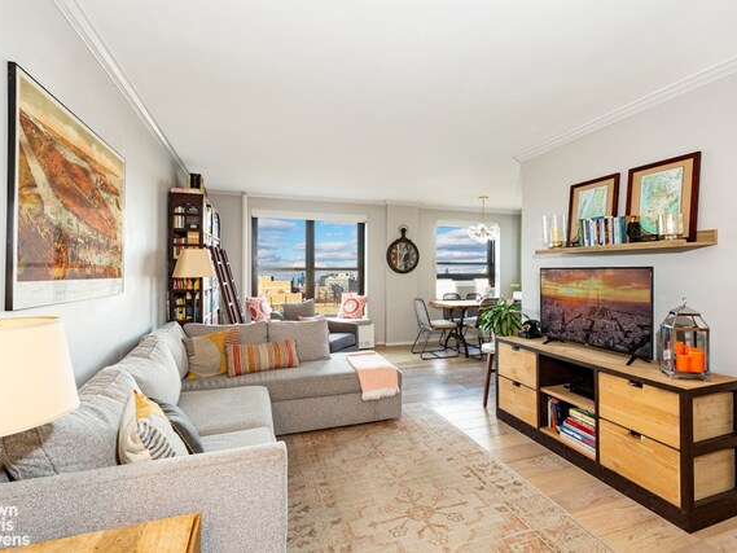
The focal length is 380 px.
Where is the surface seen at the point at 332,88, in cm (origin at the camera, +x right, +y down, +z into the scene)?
(-23, -119, 245)

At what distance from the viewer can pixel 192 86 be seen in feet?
8.18

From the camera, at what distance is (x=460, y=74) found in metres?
2.23

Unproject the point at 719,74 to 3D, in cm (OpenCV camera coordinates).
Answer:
(197, -114, 207)

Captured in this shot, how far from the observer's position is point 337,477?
7.87ft

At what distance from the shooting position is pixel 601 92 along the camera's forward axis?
94.7 inches

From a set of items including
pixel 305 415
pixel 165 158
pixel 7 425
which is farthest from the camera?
pixel 165 158

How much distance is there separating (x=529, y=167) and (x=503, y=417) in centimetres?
232

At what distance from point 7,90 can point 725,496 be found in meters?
3.65

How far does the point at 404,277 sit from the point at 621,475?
4.66m

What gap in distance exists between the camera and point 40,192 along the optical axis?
159cm

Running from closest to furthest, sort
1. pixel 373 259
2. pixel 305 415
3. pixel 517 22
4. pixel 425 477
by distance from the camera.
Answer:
pixel 517 22
pixel 425 477
pixel 305 415
pixel 373 259

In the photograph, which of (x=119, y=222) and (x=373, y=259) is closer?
(x=119, y=222)

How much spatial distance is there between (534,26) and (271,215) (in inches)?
188

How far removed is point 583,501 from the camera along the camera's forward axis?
6.89 feet

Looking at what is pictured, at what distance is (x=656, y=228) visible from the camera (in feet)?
7.88

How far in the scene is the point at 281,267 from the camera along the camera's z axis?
248 inches

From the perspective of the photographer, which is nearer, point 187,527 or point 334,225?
point 187,527

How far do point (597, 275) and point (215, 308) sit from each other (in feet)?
13.3

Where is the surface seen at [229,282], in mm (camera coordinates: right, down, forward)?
(-1810, 85, 5146)

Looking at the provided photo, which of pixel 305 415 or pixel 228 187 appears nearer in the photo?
pixel 305 415

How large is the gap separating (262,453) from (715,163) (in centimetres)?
278

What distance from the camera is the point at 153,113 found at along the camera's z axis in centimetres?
294
